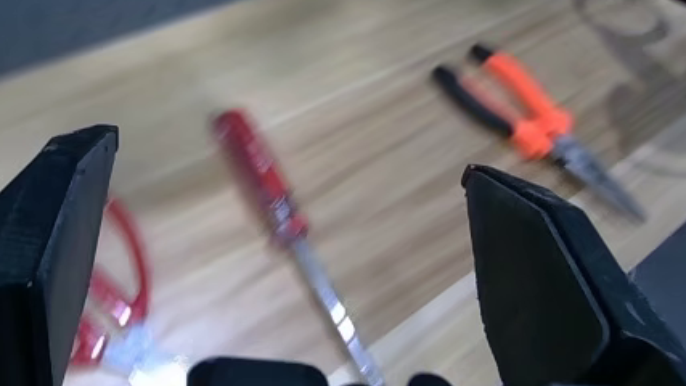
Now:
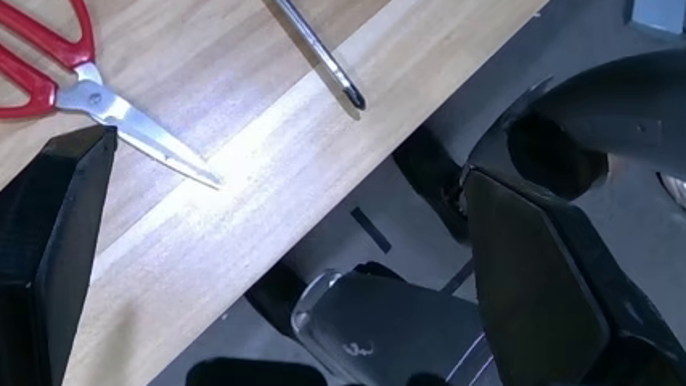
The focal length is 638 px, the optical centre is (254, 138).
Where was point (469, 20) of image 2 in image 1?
hidden
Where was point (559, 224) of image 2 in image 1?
on the gripper
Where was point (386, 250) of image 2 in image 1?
out of view
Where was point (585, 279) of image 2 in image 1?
on the gripper
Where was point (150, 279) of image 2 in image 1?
out of view
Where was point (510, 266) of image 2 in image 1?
on the gripper
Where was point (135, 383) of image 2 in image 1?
out of view
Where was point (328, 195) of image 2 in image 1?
out of view
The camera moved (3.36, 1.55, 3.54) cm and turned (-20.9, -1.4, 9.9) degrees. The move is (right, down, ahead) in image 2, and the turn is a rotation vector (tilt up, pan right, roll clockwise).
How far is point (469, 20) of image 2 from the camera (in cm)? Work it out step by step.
In image 1: hidden, so can't triangulate
Estimated depth ≈ 30.4 cm
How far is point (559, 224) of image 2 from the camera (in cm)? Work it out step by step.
In image 1: it moves with the camera, so can't triangulate
Estimated depth ≈ 9.7 cm
